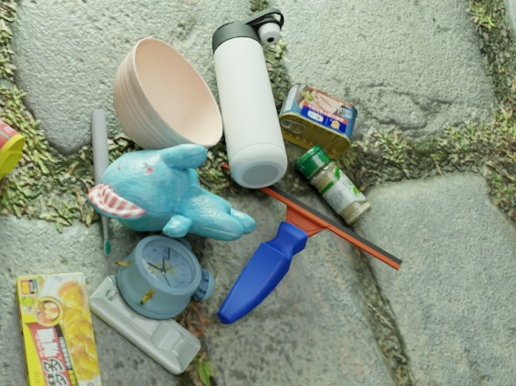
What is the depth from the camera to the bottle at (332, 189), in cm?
105.6
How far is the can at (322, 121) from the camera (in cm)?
107.8
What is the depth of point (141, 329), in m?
0.923
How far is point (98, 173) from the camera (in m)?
0.975
